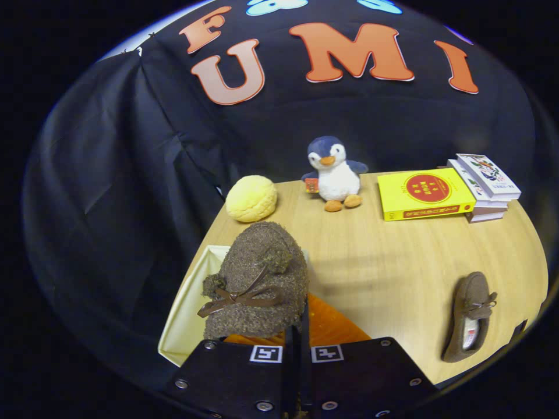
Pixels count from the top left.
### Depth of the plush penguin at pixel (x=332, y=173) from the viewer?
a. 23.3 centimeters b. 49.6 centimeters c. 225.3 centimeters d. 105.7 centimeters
b. 49.6 centimeters

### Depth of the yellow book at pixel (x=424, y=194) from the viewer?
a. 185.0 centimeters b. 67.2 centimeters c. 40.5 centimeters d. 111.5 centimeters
c. 40.5 centimeters

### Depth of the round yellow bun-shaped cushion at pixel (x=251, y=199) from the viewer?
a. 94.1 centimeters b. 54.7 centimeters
b. 54.7 centimeters

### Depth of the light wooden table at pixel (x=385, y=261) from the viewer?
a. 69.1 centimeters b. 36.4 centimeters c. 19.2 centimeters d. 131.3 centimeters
b. 36.4 centimeters

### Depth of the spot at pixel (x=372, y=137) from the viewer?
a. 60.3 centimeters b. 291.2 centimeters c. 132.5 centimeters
a. 60.3 centimeters

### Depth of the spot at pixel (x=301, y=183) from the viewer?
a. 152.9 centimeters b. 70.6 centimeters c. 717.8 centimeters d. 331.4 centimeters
b. 70.6 centimeters

